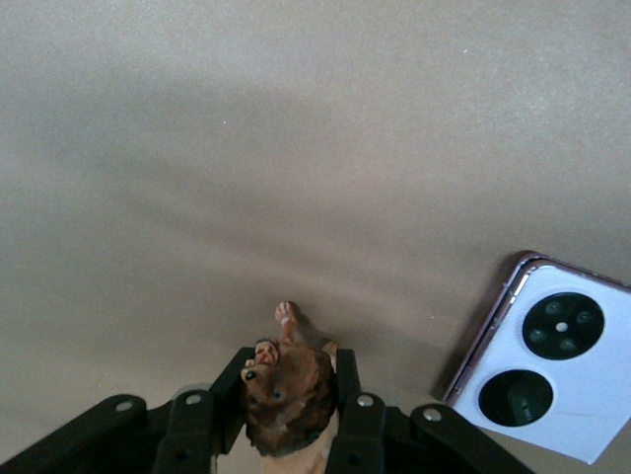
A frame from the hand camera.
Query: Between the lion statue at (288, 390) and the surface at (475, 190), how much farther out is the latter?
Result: Around 1.3 inches deeper.
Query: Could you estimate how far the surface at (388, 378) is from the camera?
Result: The surface at (388, 378) sits about 7.3 inches away.
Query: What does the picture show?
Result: A black gripper holds a small lion figurine above a plain beige-grey surface, with a white phone lying at the right.
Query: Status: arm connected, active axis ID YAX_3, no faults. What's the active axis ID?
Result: The active axis ID is YAX_3.
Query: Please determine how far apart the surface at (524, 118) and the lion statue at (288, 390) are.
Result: ~5.1 inches
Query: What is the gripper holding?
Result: A small lion figurine.
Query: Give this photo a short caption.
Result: Toy lion in gripper beside a phone
